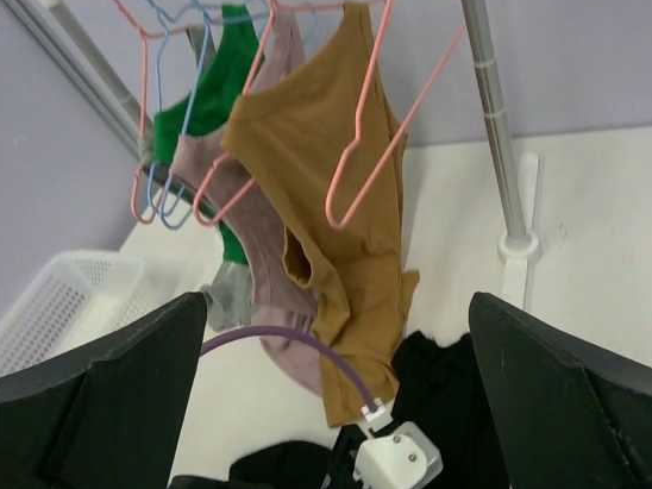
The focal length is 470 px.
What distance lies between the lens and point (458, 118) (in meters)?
0.82

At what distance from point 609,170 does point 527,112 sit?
163 mm

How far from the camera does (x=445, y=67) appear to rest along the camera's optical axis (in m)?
0.74

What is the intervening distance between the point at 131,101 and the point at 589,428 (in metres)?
0.71

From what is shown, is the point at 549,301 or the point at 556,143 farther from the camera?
the point at 556,143

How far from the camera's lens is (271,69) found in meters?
0.59

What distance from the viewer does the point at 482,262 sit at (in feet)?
2.22

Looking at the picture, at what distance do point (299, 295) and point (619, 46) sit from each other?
57.4cm

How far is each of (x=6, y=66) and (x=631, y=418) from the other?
1.07m

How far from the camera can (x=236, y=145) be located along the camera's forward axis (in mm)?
428

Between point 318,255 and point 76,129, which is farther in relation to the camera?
point 76,129

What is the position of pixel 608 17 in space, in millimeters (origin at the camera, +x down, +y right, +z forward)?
(-310, 386, 614)

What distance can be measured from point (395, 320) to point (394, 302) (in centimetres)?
3.0

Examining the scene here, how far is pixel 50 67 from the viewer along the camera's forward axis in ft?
3.06

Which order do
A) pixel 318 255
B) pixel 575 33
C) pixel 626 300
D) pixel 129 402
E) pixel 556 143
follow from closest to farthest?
pixel 129 402 → pixel 318 255 → pixel 626 300 → pixel 575 33 → pixel 556 143

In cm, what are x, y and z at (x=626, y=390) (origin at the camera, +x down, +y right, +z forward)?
(2.2, 4.6, 6.9)

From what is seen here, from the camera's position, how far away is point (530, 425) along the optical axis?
0.10 metres

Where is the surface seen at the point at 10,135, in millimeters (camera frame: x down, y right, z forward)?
(-202, -582, 868)

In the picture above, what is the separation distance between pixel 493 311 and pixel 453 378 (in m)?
0.44

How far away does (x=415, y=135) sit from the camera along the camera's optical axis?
0.88m

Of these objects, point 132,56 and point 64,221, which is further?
point 64,221

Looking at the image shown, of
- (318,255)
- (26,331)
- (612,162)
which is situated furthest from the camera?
(26,331)

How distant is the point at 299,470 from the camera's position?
56.9 cm
